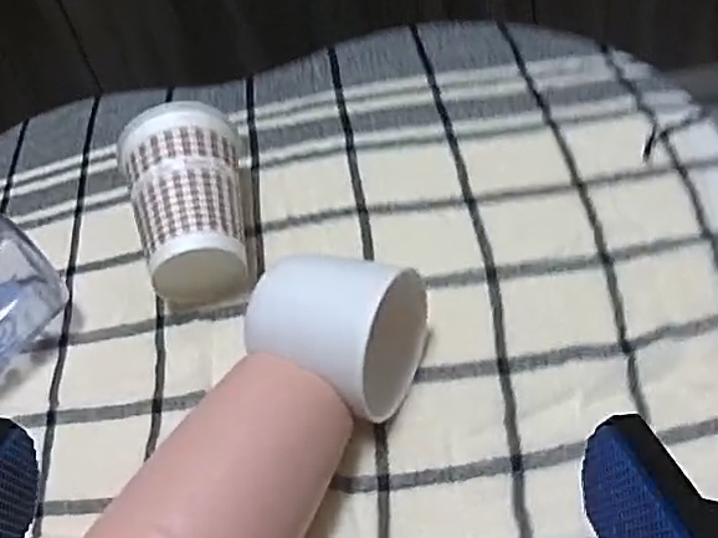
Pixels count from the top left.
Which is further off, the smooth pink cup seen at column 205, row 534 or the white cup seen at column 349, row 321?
The white cup is the more distant one.
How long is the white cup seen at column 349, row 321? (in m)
That's around 0.081 meters.
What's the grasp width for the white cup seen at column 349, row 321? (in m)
Close to 0.054 meters.
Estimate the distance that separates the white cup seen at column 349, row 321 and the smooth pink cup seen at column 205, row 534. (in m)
Straight line: 0.103 meters.
